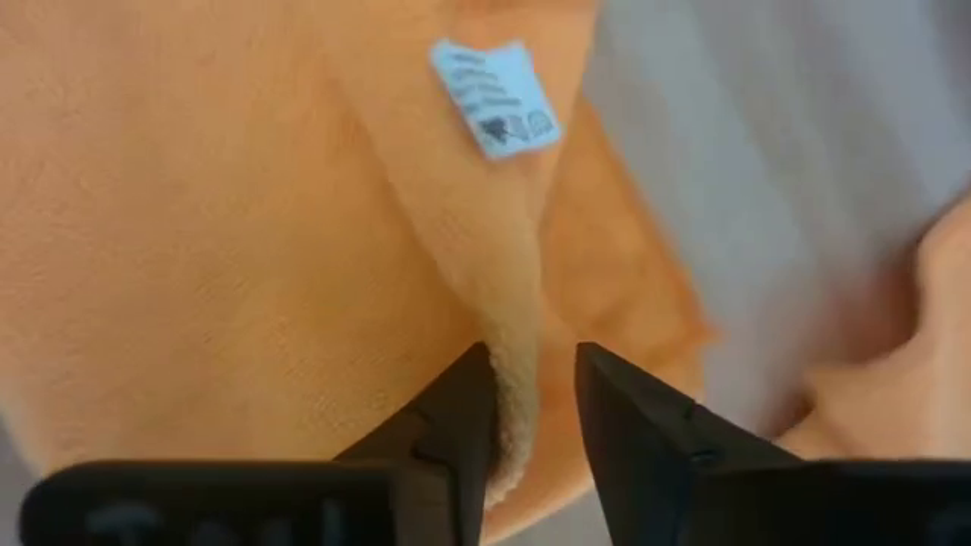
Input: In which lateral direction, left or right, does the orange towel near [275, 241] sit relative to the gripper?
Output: Left, I think.
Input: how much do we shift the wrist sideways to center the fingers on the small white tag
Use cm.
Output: Roughly 1.0 cm left for the small white tag.
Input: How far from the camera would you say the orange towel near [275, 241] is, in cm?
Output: It's 12.7 cm away.
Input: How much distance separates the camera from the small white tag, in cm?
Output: I'd estimate 11.0 cm.
